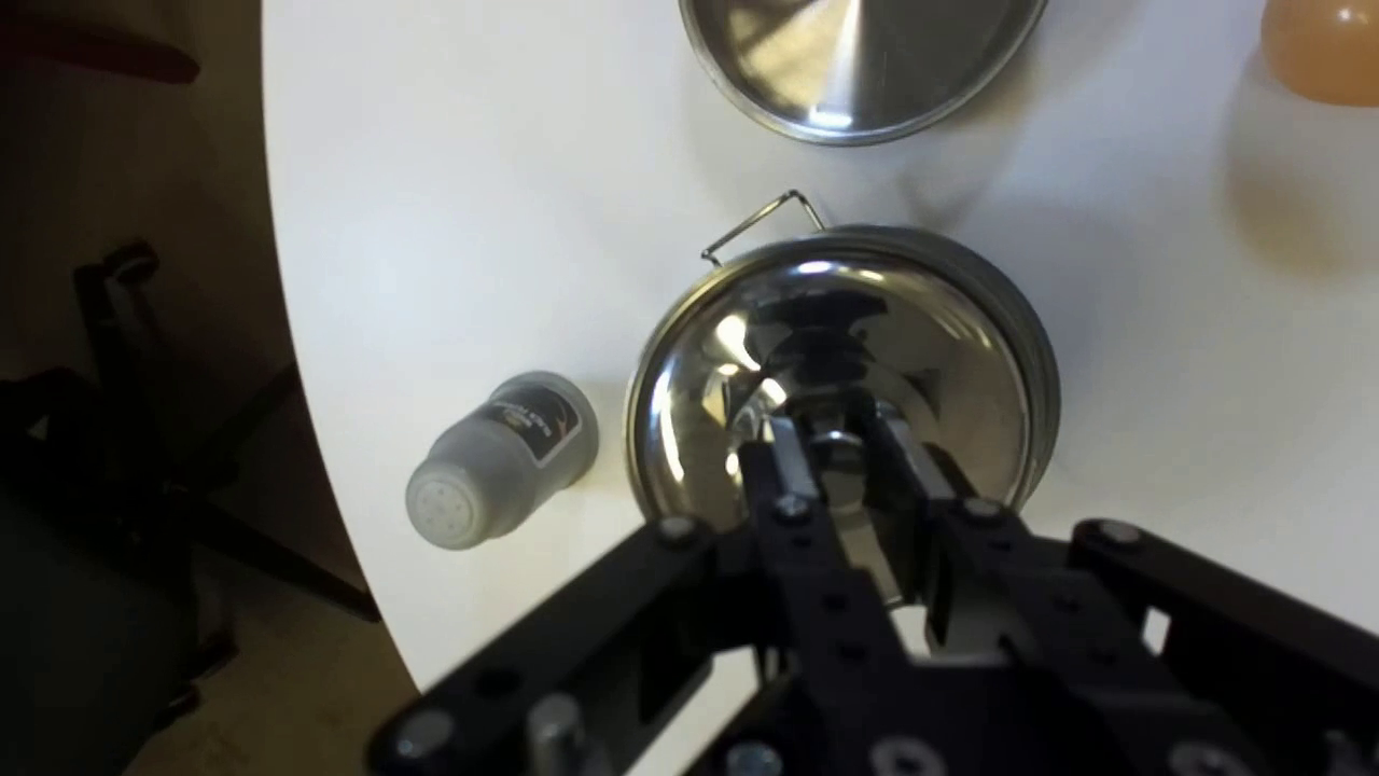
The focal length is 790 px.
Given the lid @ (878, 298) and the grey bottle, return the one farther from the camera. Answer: the grey bottle
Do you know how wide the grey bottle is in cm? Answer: ~3.7 cm
